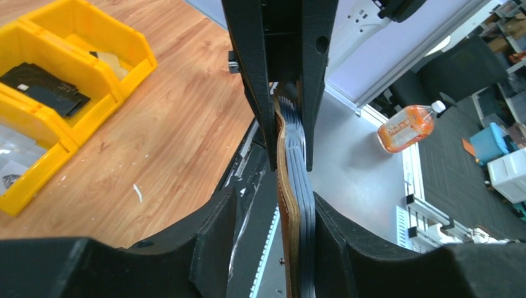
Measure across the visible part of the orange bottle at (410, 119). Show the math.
Physical size ≈ 10.2 cm
Opposite edges: (404, 108), (421, 139)
Apparent size = √((421 - 404)² + (139 - 108)²) = 35 px
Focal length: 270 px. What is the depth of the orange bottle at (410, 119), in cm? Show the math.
Depth = focal length × physical size / apparent size = 270 × 10.2 / 35 = 78.7 cm
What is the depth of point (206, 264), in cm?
7.9
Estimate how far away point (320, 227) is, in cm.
9.6
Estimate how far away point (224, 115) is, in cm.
60.5
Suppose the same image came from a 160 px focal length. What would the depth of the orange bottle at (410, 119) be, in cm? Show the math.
Depth = focal length × physical size / apparent size = 160 × 10.2 / 35 = 46.6 cm
